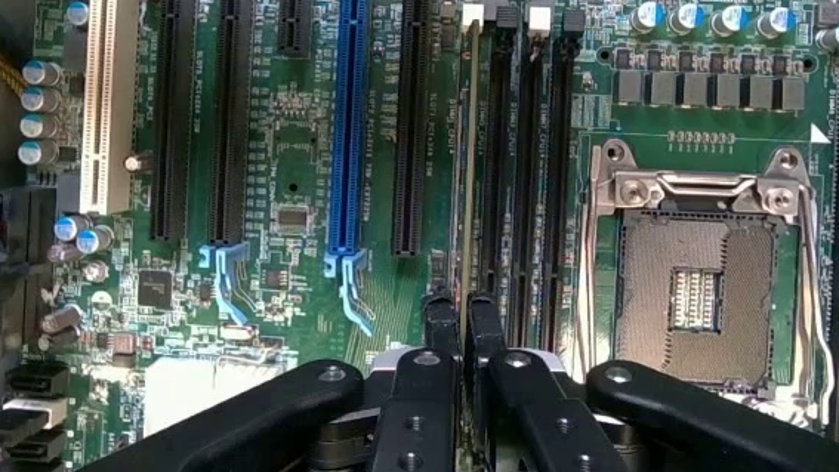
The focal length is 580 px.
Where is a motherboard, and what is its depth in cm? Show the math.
Location: (355, 90)
Opposite edges: (23, 155), (838, 116)
Size in pixels = √((838 - 23)² + (155 - 116)²) = 816 px
Physical size ≈ 27.2 cm
Depth = focal length · physical size / size in pixels = 580 · 27.2 / 816 = 19.3 cm
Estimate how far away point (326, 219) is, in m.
0.199
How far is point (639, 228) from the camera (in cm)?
19.1
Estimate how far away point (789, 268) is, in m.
0.189
